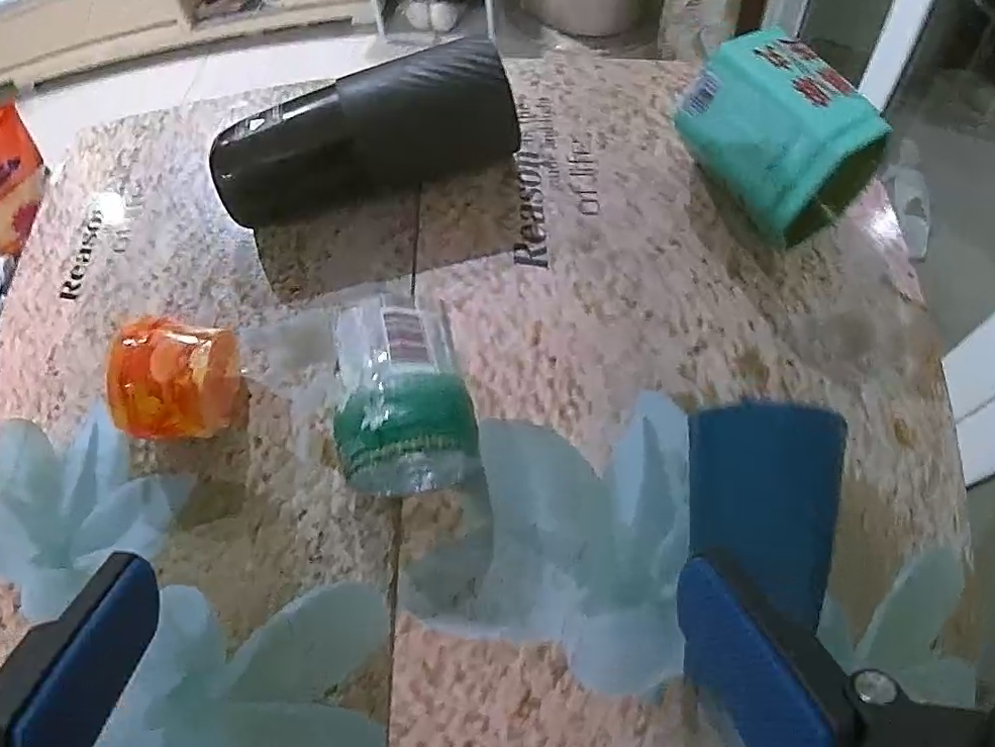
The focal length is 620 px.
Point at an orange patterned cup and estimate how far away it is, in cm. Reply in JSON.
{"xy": [171, 375], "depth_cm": 28.4}
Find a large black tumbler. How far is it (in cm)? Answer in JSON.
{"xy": [428, 115], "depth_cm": 31.7}
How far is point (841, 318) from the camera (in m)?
0.30
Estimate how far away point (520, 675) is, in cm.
26.2
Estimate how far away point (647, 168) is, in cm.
36.0
